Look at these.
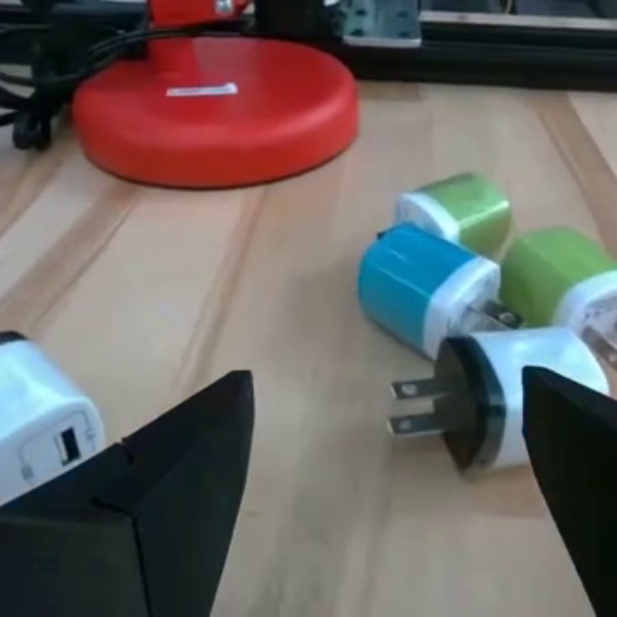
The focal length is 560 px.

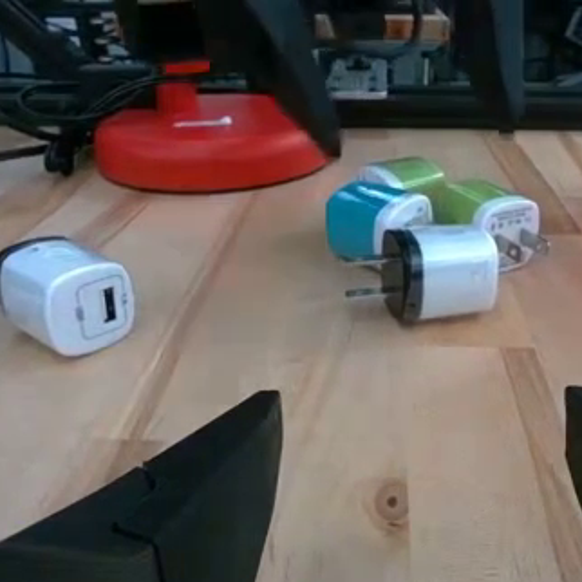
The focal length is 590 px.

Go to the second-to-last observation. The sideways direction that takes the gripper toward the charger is left.
